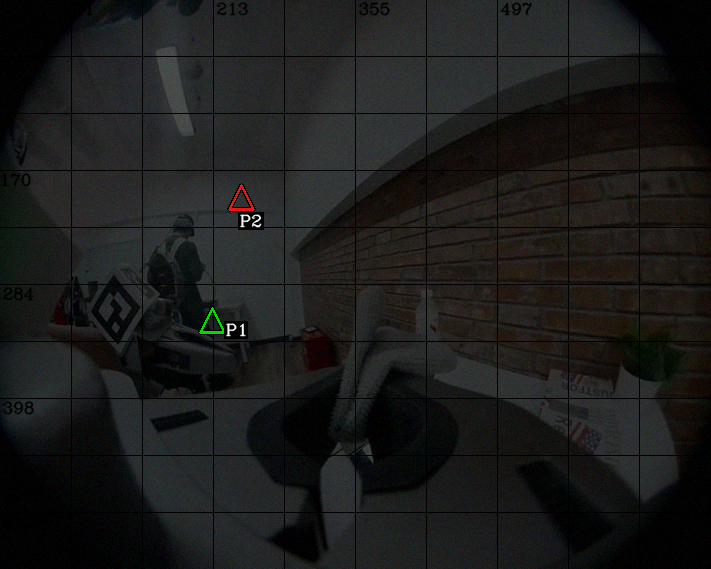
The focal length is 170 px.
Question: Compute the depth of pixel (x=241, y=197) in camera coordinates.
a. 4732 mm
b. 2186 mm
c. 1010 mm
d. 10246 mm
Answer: b. 2186 mm

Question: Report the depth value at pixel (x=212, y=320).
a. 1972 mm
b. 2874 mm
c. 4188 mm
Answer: a. 1972 mm

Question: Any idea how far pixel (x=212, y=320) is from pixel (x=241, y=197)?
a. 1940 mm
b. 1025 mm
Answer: a. 1940 mm

